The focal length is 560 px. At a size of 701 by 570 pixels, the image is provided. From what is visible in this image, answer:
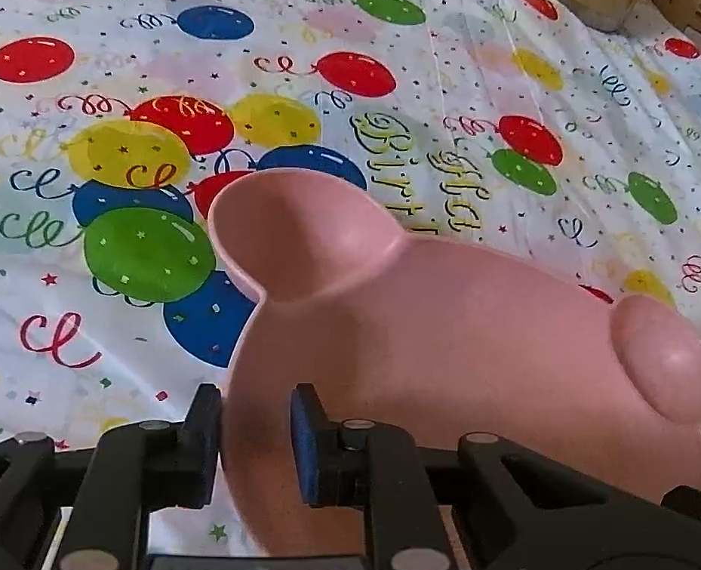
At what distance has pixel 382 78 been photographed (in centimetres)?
33.1

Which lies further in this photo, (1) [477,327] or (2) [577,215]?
(2) [577,215]

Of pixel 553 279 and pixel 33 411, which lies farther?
pixel 553 279

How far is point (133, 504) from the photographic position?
0.071 metres

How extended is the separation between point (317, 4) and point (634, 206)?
256 mm

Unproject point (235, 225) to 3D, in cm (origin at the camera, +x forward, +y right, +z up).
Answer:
(19.7, -4.1, 2.1)

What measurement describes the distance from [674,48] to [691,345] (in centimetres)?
45.5

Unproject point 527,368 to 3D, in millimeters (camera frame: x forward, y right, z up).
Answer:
(228, 75, -35)

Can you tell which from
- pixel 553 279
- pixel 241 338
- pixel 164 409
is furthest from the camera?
pixel 553 279

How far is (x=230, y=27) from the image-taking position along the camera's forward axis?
0.315 metres

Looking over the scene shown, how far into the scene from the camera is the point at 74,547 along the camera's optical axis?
5.9 cm

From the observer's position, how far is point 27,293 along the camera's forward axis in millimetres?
195

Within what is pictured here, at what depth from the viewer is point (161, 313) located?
0.691ft

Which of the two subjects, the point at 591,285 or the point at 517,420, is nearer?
the point at 517,420

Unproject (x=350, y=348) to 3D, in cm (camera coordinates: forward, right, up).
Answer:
(20.3, 0.0, -2.3)

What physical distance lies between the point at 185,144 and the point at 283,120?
0.055m

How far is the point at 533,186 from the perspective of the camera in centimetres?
31.9

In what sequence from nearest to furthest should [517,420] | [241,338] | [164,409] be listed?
[241,338] < [164,409] < [517,420]

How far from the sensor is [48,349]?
0.616 ft

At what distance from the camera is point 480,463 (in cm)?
9.1

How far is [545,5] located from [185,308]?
429 millimetres

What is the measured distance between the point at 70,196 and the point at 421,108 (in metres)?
0.206

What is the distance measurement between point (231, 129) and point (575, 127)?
0.810 feet
